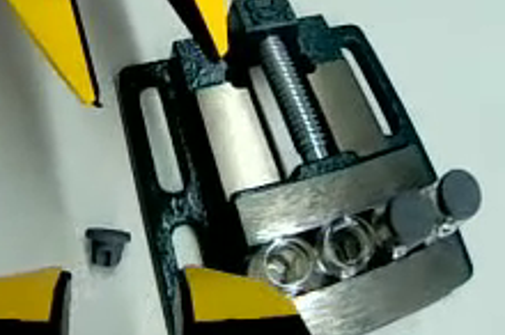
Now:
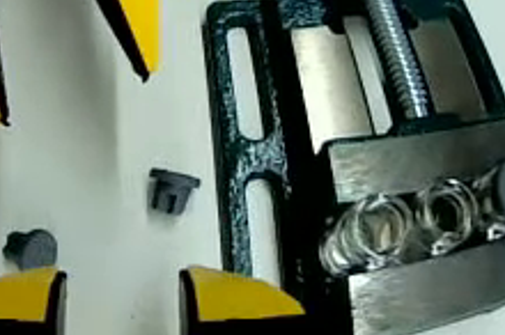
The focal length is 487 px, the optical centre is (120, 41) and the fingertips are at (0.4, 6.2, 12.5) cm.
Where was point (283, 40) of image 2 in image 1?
[190, 100]
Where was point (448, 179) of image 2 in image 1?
[345, 215]
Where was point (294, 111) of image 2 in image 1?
[206, 165]
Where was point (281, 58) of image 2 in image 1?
[190, 117]
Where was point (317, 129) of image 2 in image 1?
[227, 180]
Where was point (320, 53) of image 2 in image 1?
[224, 110]
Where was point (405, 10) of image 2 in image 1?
[303, 56]
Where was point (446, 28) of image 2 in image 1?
[345, 64]
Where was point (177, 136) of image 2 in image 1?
[106, 194]
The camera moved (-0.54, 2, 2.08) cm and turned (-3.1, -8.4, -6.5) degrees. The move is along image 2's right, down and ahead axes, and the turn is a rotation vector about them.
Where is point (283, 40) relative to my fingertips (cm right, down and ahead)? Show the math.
Same point in image 1: (190, 100)
Lens distortion: small
With the camera's turn undone = (190, 100) rotated by (3.1, 8.4, 6.5) degrees = (258, 87)
Disparity in y = 87 - 40 = 47 px
Pixels from centre = 87 - 41 = 46 px
Depth = (focal length * move down - pixels from centre * move ahead) / disparity = (487 * 2 - 46 * 2.08) / 47 = (974 - 95.68) / 47 = 878.32 / 47 = 18.7 cm
Right of the camera ~ 6.5 cm
Down from the camera ~ 0.0 cm
From the fingertips = (right, down, depth) - fingertips = (6.5, 0.0, 18.7) - (0.4, 6.2, 12.5) = (6.1, -6.2, 6.2) cm
Would the fingertips close on that exact spot? no
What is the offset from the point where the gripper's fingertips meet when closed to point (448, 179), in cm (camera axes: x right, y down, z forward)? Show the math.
Same point in image 1: (345, 215)
Lens distortion: too large to triangulate
Depth by eye ~ 11.3 cm
Right of the camera ~ 9.5 cm
Down from the camera ~ 4.0 cm
From the fingertips = (right, down, depth) - fingertips = (9.5, 4.0, 11.3) - (0.4, 6.2, 12.5) = (9.1, -2.2, -1.2) cm
Would the fingertips close on that exact spot? no
